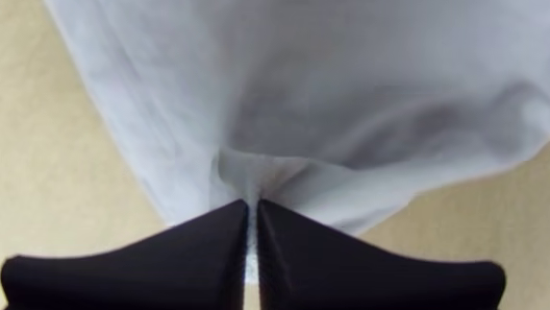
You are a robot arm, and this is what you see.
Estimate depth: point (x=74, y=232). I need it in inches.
approx. 5.4 inches
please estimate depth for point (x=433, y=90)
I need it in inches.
approx. 6.0 inches
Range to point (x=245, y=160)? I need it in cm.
approx. 13.9 centimeters
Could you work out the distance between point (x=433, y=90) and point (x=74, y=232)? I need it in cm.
approx. 17.3 centimeters
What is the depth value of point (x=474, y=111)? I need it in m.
approx. 0.158 meters
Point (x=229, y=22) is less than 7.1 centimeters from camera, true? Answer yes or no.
no
